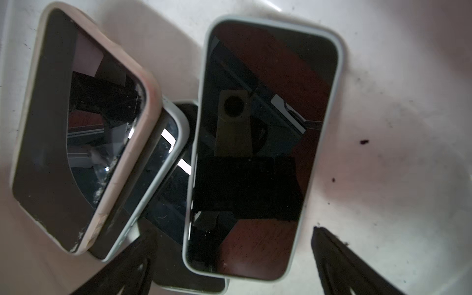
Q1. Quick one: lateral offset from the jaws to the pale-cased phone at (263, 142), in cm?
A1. right by 1.7 cm

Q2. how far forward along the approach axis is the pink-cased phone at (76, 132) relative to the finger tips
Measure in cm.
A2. 3.3 cm

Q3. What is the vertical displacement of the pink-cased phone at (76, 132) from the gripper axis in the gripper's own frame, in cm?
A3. up by 4.8 cm

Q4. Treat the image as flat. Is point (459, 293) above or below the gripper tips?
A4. below

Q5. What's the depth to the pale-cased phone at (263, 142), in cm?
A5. 10.0 cm

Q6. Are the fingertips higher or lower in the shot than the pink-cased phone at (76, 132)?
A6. lower

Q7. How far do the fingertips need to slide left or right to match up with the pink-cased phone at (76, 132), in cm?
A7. left by 10.0 cm

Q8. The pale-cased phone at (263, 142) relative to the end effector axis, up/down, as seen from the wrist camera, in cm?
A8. up by 4.4 cm

